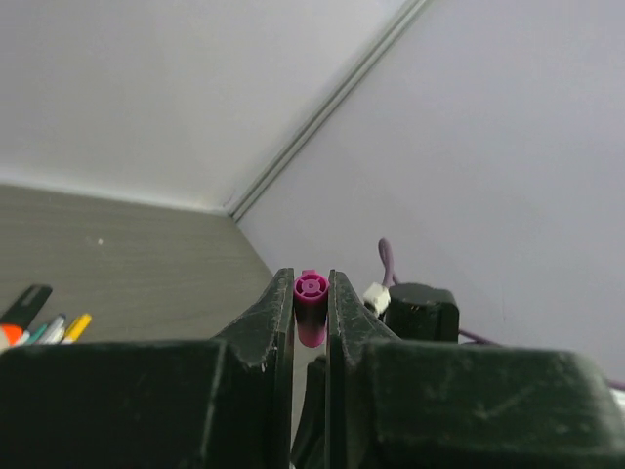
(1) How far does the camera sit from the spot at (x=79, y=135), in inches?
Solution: Roughly 23 in.
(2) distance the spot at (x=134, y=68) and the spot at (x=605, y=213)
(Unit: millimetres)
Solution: Around 806 mm.
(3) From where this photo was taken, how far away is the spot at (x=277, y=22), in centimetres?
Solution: Roughly 65 cm.
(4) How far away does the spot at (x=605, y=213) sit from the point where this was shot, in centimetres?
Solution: It's roughly 66 cm from the lens.
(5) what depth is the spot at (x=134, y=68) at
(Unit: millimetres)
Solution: The depth is 549 mm.
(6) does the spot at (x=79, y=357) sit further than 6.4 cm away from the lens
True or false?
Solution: False.
